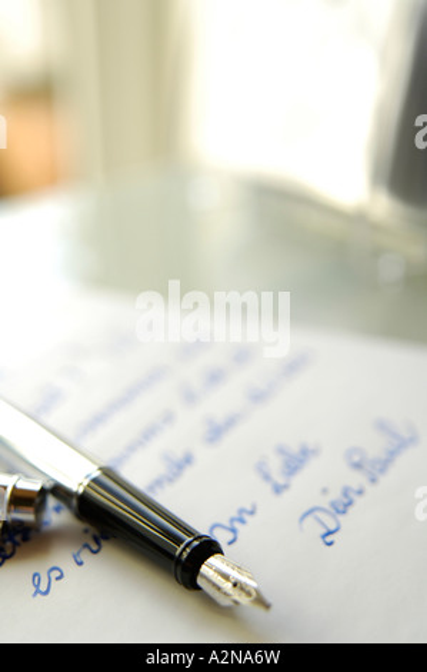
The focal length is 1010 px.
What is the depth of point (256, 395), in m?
0.296
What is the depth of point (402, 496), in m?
0.249
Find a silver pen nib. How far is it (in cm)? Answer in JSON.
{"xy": [230, 584], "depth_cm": 21.6}
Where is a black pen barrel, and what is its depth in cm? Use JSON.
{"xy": [144, 525], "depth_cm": 23.3}
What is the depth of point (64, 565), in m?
0.235
